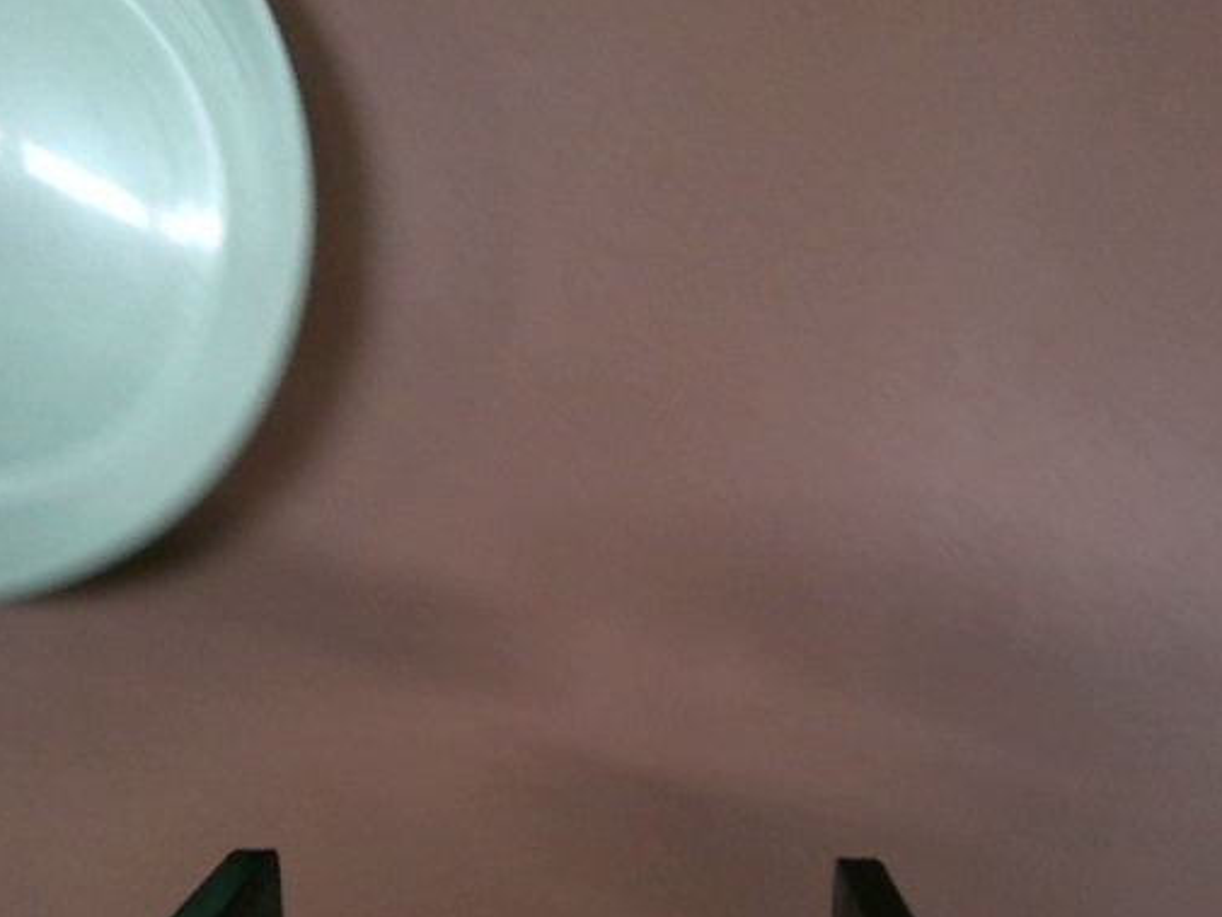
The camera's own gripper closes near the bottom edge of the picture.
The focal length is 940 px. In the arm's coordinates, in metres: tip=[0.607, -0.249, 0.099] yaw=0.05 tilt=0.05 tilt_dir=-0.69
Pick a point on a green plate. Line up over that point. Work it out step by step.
Green plate: pixel (73, 168)
Where the gripper would land: (567, 719)
Gap right in the image ≈ -0.121 m
Gap up in the image ≈ 0.150 m
Image right, in the arm's axes = (cos(yaw), sin(yaw)) = (cos(0.05), sin(0.05)) = (0.999, 0.050)
Image up, in the arm's axes = (-sin(yaw), cos(yaw)) = (-0.050, 0.999)
Move = gap right × image right + gap up × image up = -0.121 × (0.999, 0.050) + 0.150 × (-0.050, 0.999) = (-0.128, 0.144) m
Target = tip + move = (0.607, -0.249) + (-0.128, 0.144) = (0.479, -0.105) m
Distance to move = √((-0.128)² + 0.144²) = 0.193 m
Already lined up (within 0.02 m)? 0.193 ≥ 0.02, so no
